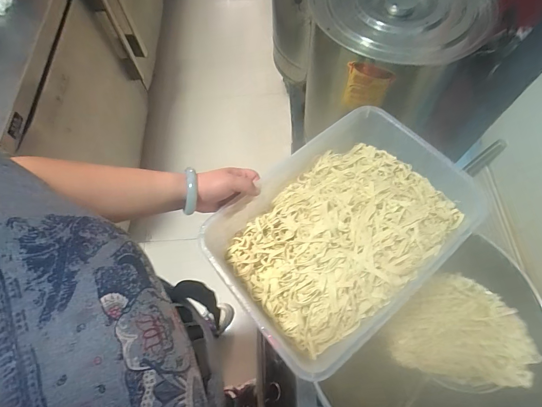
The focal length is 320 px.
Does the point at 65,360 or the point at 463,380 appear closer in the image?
the point at 65,360

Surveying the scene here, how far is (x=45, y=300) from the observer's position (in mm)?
194

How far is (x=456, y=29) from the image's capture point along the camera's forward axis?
1.925ft

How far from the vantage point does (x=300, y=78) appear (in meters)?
1.117

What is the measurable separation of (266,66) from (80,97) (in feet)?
3.015

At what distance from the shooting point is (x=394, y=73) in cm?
59.2

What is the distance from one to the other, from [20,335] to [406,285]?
0.407m

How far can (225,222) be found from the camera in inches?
20.08

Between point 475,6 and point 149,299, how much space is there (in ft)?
2.393

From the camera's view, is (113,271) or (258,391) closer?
(113,271)

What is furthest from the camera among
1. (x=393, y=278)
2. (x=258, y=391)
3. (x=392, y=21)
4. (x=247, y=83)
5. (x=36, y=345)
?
(x=247, y=83)

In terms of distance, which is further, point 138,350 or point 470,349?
point 470,349

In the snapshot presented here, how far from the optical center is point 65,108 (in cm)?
121.2

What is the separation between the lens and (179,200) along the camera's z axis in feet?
1.460

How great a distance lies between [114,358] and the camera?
20.3 centimetres

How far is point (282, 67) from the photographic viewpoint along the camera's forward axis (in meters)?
1.186

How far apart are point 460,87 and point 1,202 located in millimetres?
866

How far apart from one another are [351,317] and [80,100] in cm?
126.5

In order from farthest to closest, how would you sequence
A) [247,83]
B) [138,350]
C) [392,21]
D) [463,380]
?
1. [247,83]
2. [392,21]
3. [463,380]
4. [138,350]

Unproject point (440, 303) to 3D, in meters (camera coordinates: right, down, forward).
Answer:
(0.284, 0.166, 0.537)

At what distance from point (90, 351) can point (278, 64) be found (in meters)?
1.195

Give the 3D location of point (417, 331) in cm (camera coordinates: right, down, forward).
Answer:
(23.8, 20.7, 52.1)

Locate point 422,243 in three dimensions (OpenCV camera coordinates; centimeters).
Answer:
(21.2, 5.6, 45.0)
